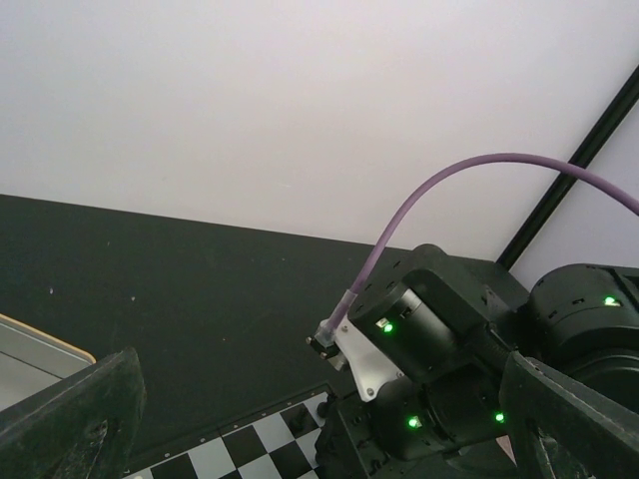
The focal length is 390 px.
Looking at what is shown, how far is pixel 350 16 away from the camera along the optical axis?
1.837ft

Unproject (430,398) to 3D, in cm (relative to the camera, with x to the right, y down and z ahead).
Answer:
(6.9, 9.8, 24.5)

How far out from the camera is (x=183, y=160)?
61.0 cm

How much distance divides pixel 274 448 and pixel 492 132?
2.246 ft

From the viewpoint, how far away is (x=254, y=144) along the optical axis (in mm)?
630

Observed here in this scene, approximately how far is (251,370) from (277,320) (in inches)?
3.67

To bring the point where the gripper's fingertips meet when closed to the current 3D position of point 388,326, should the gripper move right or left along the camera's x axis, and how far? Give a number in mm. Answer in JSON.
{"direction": "right", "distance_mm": 37}

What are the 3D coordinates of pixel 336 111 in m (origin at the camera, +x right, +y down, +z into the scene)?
(0.027, -0.215, 0.640)

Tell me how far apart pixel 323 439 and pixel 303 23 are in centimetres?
52.3

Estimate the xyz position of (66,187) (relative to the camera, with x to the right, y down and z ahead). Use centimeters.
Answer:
(-38.0, -8.3, 57.9)

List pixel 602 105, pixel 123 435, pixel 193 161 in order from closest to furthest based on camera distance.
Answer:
pixel 123 435
pixel 193 161
pixel 602 105

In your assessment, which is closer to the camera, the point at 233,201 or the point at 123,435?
the point at 123,435

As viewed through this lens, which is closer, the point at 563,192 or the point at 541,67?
the point at 541,67

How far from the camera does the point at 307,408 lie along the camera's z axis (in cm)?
41.2

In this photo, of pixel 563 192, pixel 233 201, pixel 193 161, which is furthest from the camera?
pixel 563 192

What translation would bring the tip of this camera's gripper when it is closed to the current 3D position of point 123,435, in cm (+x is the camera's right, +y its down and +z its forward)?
(-4.5, 1.0, -0.9)

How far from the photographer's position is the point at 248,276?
58.2cm

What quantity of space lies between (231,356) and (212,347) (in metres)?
0.024

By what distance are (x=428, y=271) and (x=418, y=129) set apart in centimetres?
55.7

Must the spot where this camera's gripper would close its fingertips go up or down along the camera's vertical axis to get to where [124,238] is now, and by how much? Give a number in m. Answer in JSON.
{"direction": "up", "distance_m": 0.040}

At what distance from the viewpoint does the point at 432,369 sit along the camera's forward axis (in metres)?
0.222

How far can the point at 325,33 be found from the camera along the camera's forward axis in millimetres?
563

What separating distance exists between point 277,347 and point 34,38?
1.564ft

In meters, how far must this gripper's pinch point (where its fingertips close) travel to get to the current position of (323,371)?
0.407

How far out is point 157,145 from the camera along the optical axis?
585 millimetres

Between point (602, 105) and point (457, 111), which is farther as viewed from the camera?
point (602, 105)

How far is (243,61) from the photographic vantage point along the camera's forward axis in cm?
55.3
